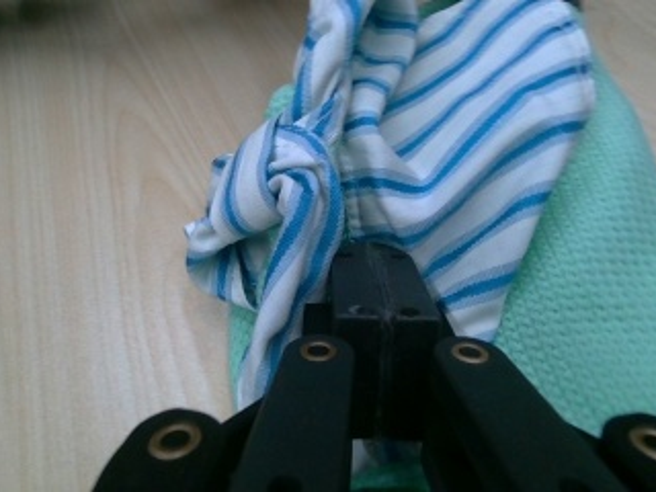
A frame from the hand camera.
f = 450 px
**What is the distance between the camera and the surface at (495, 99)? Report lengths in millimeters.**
About 96 mm.

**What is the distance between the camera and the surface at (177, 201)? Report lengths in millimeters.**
About 152 mm.

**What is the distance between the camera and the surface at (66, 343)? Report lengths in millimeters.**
About 129 mm.

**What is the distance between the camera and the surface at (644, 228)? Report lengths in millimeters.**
About 93 mm.

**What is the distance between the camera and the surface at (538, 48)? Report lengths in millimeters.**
About 97 mm.

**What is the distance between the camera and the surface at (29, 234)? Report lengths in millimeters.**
About 154 mm.

